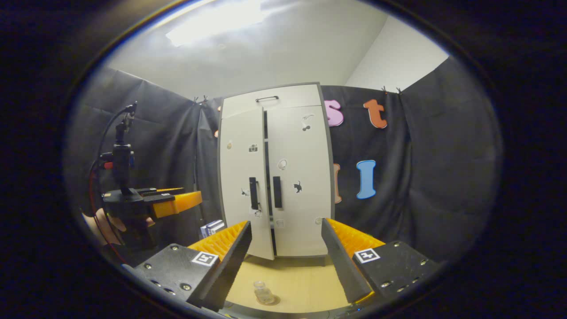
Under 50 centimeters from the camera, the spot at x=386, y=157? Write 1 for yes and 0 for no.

0

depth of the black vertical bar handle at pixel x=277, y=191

55.2 centimeters.

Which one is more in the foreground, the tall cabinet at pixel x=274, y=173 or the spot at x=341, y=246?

The spot at x=341, y=246.

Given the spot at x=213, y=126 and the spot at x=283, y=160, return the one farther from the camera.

The spot at x=213, y=126.

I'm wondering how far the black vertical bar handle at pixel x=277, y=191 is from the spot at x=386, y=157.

87.1 centimeters.

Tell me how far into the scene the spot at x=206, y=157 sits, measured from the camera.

97.2 centimeters.

